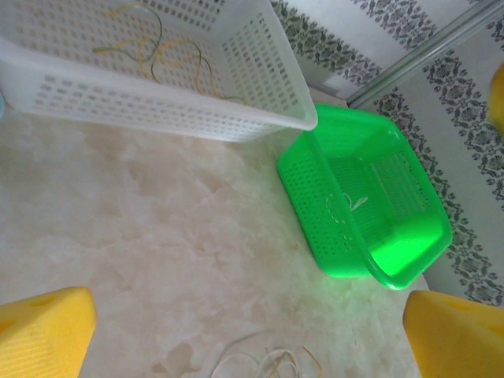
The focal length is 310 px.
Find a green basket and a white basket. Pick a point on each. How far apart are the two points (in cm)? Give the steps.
Green basket: pixel (372, 214), depth ≈ 60.5 cm
White basket: pixel (53, 75), depth ≈ 19.4 cm
Gap across the image ≈ 38.7 cm
Depth gap = 60.5 − 19.4 = 41.1 cm
Distance = √(gap across the image² + depth gap²) = √(38.7² + 41.1²) = 56.5 cm
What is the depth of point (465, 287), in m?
0.660
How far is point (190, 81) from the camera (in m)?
0.419
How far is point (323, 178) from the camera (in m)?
0.387
